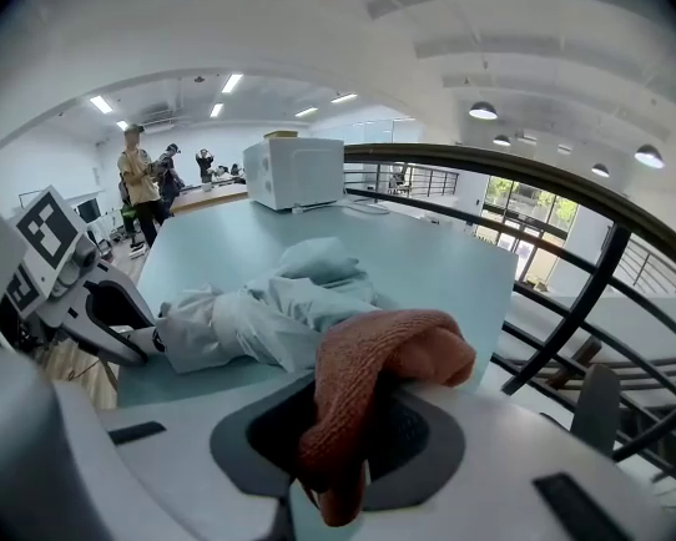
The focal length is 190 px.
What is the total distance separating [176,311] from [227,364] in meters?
0.071

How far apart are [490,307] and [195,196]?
7.058 feet

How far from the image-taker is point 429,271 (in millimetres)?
321

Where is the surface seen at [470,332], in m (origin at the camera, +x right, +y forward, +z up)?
(0.167, 0.199, -0.076)

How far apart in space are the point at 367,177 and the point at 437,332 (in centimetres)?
465.8

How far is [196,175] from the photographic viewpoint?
422.8cm

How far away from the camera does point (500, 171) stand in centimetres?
44.3

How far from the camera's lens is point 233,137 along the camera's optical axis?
14.637ft

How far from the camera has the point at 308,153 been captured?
0.591 meters

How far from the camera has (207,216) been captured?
0.675 metres

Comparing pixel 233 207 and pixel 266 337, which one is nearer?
pixel 266 337

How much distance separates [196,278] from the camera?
29.1 centimetres

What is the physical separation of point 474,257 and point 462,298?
0.192 metres

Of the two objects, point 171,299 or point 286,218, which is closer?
point 171,299

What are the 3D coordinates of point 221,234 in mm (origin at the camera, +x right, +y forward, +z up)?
(-322, 471, 101)

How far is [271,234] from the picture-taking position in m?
0.460

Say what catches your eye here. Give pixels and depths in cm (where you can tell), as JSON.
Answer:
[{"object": "white box", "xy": [294, 173], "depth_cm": 59.6}, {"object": "cloth", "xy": [378, 354], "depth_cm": 7.3}, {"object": "dark railing", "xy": [605, 261]}]
